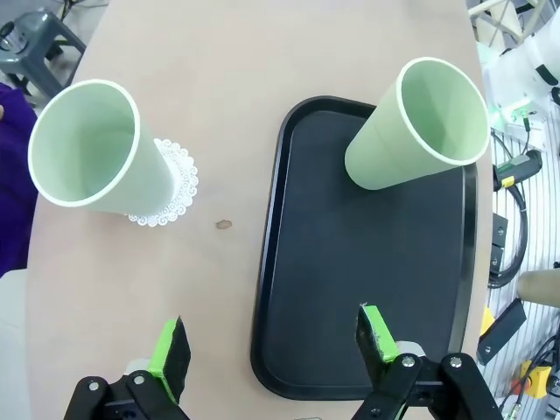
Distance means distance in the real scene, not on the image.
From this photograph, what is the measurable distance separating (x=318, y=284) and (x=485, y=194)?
0.267 m

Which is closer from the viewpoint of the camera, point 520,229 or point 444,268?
point 444,268

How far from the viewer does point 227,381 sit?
0.309 metres

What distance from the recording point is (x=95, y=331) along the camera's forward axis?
0.298 m

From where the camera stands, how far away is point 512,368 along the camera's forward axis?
50.3cm

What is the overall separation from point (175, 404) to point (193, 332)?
0.250 m

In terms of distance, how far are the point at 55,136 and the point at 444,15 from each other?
0.579 meters

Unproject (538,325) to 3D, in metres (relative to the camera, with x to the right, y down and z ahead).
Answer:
(0.613, 0.258, 0.522)

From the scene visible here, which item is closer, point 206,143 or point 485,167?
point 206,143

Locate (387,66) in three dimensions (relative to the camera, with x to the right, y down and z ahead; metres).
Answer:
(0.151, -0.201, 0.380)

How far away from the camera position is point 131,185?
0.195 meters

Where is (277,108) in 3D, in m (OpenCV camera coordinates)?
(0.002, -0.123, 0.353)

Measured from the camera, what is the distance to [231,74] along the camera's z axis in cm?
35.2

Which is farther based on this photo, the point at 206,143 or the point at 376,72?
the point at 376,72

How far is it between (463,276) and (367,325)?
0.303 m

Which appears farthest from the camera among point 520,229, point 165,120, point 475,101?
point 520,229

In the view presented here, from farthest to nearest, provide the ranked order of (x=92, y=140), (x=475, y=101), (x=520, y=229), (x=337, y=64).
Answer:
(x=520, y=229) > (x=337, y=64) > (x=92, y=140) > (x=475, y=101)

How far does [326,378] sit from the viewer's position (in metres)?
0.319

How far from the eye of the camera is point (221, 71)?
1.153 ft

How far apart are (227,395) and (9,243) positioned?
1.285 ft

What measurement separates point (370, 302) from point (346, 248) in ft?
0.224

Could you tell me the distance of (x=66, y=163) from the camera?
0.209m

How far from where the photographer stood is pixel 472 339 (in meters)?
0.343
